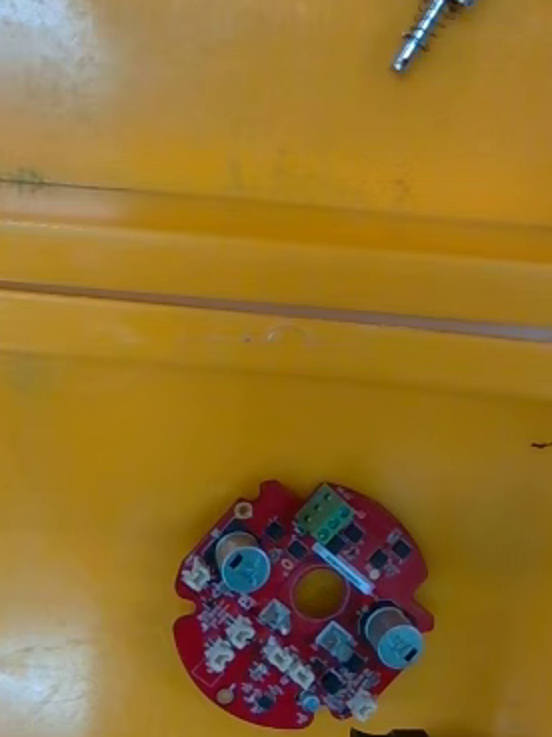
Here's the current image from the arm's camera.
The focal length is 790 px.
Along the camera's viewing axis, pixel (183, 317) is 19 centimetres out.
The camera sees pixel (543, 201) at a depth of 26 centimetres.
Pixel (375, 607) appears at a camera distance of 28 centimetres.
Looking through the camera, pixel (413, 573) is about 29 centimetres away.
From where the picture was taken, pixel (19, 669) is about 28 centimetres away.
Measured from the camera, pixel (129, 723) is 29 centimetres away.
